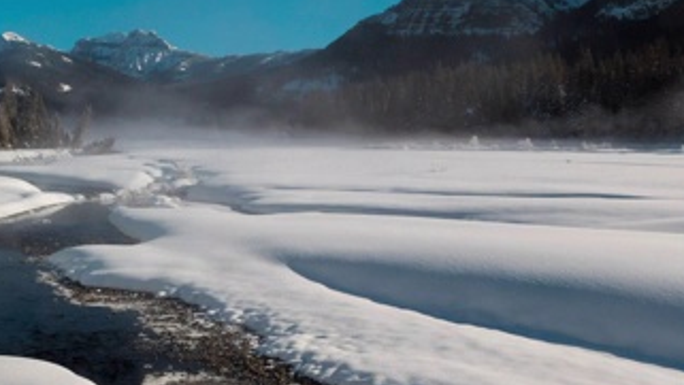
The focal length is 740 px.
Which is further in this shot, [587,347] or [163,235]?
[163,235]

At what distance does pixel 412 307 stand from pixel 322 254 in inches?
181

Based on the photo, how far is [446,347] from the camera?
14361 mm

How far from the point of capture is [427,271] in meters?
18.6

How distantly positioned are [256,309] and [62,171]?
4779 centimetres

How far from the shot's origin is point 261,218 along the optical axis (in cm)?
2880

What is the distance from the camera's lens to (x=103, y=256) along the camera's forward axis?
77.2ft

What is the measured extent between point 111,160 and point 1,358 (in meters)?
69.0

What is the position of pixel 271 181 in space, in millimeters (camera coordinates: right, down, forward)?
(-4213, -582, 44702)

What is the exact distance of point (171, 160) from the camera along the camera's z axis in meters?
78.8

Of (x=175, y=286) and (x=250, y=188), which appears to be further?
(x=250, y=188)

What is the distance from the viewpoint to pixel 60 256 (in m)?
25.0

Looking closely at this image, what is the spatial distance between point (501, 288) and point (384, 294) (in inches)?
118

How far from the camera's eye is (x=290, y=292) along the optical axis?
1854 centimetres

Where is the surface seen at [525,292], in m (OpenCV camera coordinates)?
(4.18, 2.29, 16.55)

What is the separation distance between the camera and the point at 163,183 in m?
53.5

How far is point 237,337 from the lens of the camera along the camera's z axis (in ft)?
52.3

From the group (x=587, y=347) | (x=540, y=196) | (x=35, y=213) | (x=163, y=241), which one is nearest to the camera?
(x=587, y=347)

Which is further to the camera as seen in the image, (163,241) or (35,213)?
(35,213)

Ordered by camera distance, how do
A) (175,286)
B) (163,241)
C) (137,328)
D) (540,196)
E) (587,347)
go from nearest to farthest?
(587,347) < (137,328) < (175,286) < (163,241) < (540,196)

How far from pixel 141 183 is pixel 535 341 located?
4172cm

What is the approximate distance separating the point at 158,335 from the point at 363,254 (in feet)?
21.6

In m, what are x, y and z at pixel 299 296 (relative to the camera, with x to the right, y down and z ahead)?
(-1.06, 2.60, 18.18)
